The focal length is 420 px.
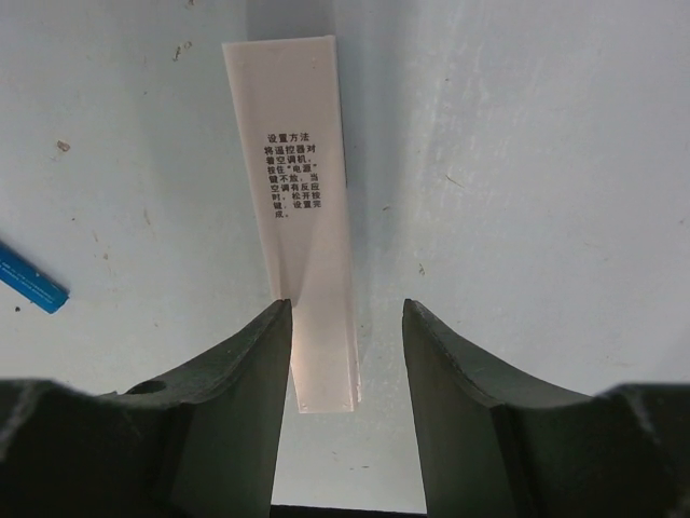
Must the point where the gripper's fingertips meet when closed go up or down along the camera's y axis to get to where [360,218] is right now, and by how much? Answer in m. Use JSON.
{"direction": "up", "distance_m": 0.034}

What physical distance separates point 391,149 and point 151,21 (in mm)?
86

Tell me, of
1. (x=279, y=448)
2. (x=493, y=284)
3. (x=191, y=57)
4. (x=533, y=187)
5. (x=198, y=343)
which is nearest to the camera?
(x=191, y=57)

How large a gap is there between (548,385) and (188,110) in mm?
135

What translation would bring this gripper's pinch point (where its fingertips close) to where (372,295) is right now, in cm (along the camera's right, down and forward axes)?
(1.1, -0.2, 3.6)

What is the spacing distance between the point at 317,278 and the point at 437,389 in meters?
0.07

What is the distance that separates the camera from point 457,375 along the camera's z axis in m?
0.08

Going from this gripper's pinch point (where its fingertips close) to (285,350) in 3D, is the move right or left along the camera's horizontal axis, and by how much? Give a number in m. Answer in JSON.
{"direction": "left", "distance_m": 0.019}

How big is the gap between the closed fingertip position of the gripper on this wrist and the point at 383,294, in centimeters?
3.9

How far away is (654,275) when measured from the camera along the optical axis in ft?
0.58

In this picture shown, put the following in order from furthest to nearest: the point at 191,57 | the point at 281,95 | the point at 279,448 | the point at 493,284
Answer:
the point at 279,448 > the point at 493,284 > the point at 191,57 > the point at 281,95

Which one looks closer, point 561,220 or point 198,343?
point 561,220

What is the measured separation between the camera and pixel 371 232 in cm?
16.7

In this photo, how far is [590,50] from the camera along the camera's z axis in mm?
129

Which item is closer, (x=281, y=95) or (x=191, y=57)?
(x=281, y=95)

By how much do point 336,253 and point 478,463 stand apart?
0.09 meters

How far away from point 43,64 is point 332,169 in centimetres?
10.2

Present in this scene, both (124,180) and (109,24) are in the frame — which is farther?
(124,180)

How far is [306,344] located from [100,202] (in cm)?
9.7

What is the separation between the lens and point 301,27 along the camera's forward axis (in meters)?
0.13

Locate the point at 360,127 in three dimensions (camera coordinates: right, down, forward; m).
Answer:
(0.004, -0.046, 0.144)

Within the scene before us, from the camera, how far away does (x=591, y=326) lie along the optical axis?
19.3cm

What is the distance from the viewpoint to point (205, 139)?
0.15 metres

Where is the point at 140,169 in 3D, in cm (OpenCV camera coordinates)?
(-7.7, -3.4, 15.4)

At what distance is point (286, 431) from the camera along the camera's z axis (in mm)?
243

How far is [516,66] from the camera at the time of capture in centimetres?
13.2

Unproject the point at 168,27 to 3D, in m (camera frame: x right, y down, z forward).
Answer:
(-0.056, -0.072, 0.128)
